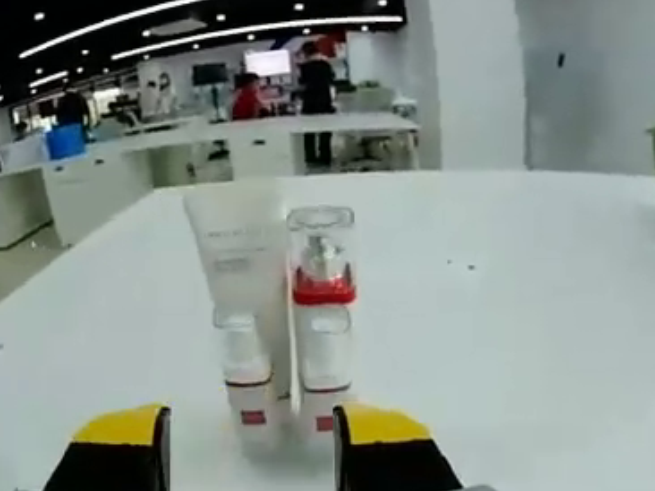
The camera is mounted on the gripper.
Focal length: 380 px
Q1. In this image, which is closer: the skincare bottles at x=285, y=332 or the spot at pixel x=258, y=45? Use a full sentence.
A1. Of the skincare bottles at x=285, y=332 and the spot at pixel x=258, y=45, the camera is closer to the skincare bottles at x=285, y=332.

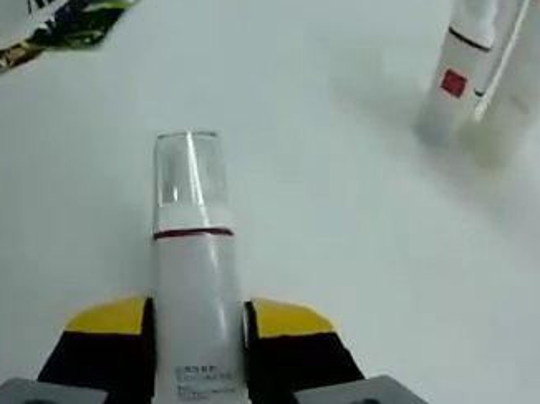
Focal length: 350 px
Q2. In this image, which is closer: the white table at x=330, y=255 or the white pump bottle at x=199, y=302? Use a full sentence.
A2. Of the white table at x=330, y=255 and the white pump bottle at x=199, y=302, the camera is closer to the white pump bottle.

